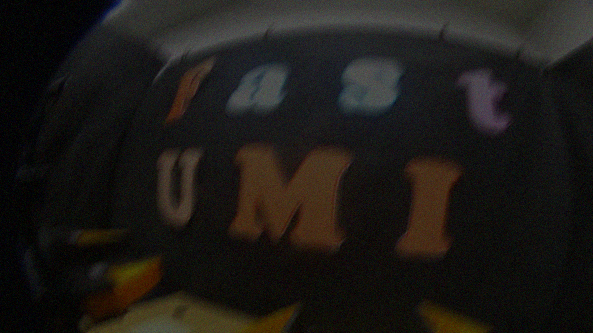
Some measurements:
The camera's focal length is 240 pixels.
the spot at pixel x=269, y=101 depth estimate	72.4 cm
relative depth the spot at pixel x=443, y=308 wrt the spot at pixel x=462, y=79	-10.6 cm
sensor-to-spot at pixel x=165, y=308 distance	65.0 cm
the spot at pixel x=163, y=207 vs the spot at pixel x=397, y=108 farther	the spot at pixel x=163, y=207
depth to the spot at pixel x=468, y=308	42.6 cm
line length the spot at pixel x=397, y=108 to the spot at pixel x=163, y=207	85.5 cm
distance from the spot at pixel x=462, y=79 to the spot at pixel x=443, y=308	77.8 cm
